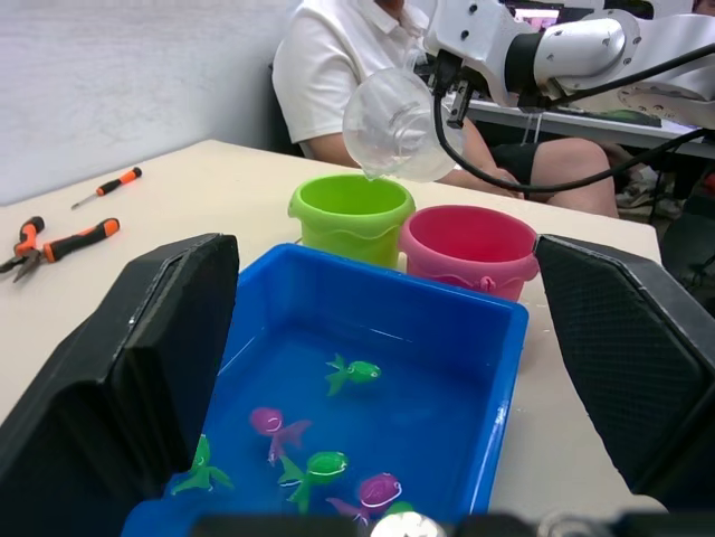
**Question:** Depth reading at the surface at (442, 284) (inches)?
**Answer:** 11.8 in

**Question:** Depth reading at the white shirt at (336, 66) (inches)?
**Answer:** 33.0 in

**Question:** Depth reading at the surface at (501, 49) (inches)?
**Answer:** 12.8 in

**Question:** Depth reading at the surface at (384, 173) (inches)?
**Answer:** 16.3 in

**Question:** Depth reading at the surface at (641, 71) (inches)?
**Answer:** 11.3 in

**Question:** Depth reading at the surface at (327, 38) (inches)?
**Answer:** 32.3 in

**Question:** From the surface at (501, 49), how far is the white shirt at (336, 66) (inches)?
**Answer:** 22.7 in

